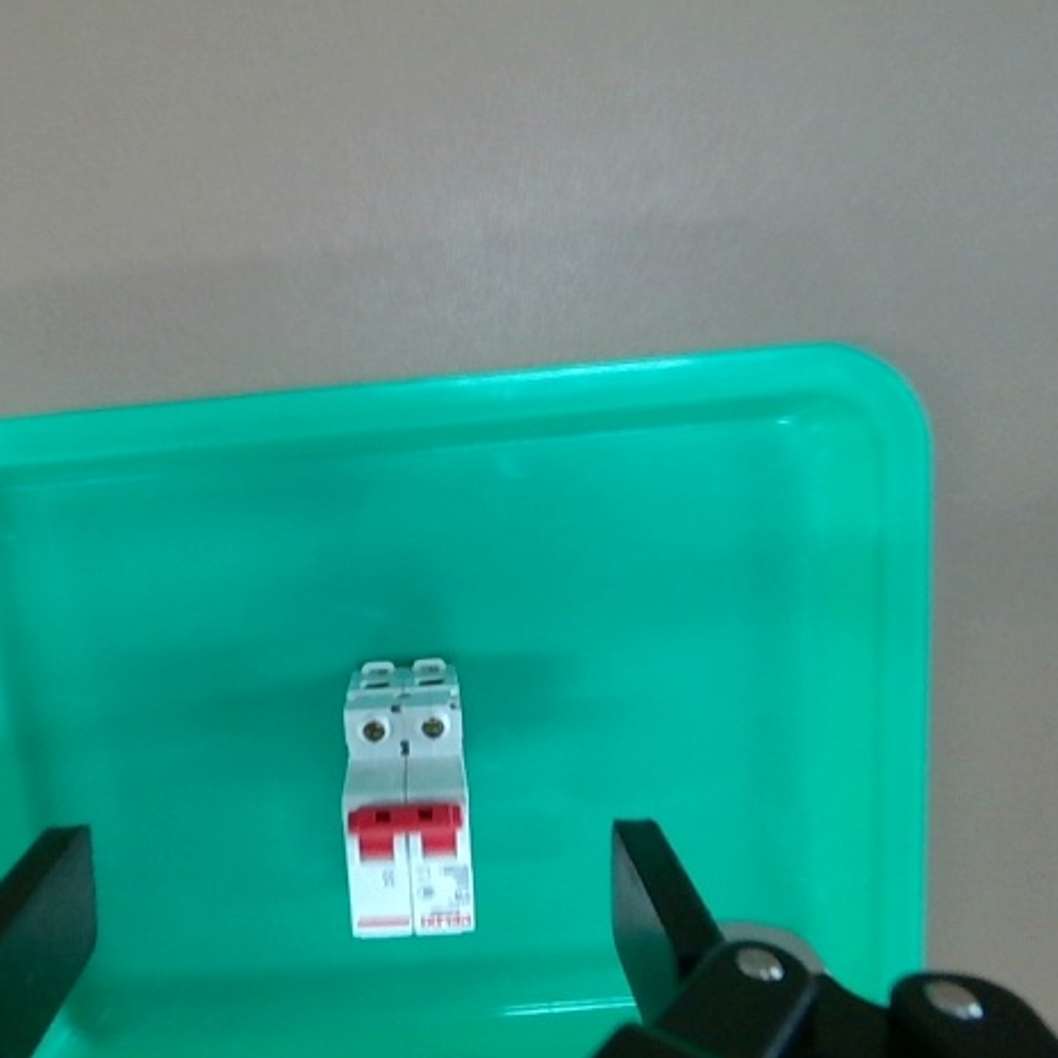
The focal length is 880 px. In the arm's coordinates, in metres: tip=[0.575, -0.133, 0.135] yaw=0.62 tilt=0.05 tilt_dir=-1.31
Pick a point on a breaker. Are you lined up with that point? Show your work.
Breaker: pixel (408, 804)
Going straight down, the gripper lands at: (382, 623)
Gap right in the picture ≈ 0.009 m
Gap up in the picture ≈ -0.034 m
Picture right, in the arm's axes = (cos(yaw), sin(yaw)) = (cos(0.62), sin(0.62)) = (0.814, 0.581)
Picture up, in the arm's axes = (-sin(yaw), cos(yaw)) = (-0.581, 0.814)
Move = gap right × picture right + gap up × picture up = 0.009 × (0.814, 0.581) + (-0.034) × (-0.581, 0.814) = (0.027, -0.022) m
New position = tip + move = (0.575, -0.133) + (0.027, -0.022) = (0.602, -0.155) m
Distance to move = √(0.027² + (-0.022)²) = 0.035 m
Lined up (within 0.02 m)? 0.035 ≥ 0.02, so no
